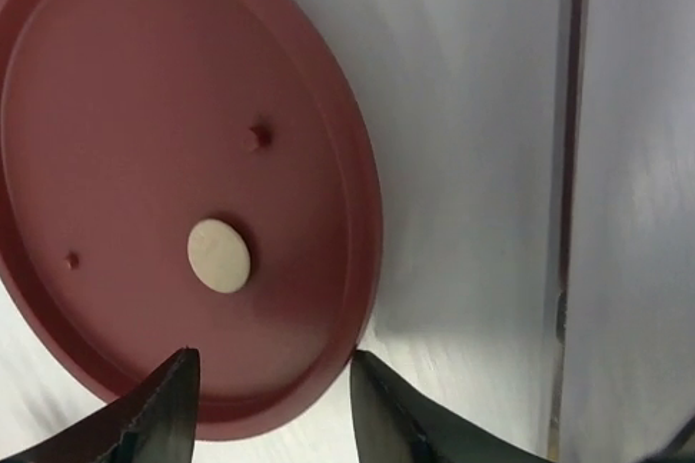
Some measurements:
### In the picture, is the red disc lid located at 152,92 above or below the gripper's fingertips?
Above.

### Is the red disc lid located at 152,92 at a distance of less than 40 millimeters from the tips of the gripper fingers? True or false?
False.

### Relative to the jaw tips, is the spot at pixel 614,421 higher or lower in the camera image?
Lower.

